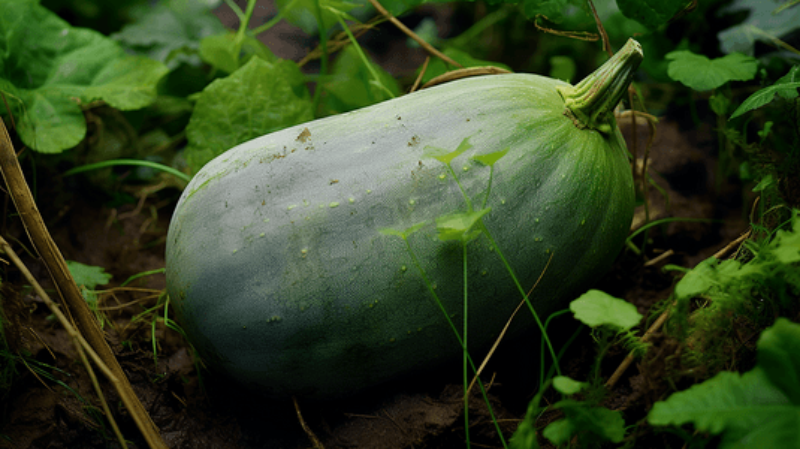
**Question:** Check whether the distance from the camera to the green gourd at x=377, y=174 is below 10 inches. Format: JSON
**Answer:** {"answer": false}

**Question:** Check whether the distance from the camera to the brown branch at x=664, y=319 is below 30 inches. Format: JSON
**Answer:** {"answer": true}

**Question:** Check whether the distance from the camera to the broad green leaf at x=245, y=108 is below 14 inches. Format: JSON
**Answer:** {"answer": false}

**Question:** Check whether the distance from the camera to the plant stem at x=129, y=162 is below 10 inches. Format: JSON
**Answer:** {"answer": false}

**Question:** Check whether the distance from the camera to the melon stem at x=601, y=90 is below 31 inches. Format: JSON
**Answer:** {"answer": true}

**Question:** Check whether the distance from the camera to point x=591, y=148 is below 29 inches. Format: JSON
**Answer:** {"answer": true}

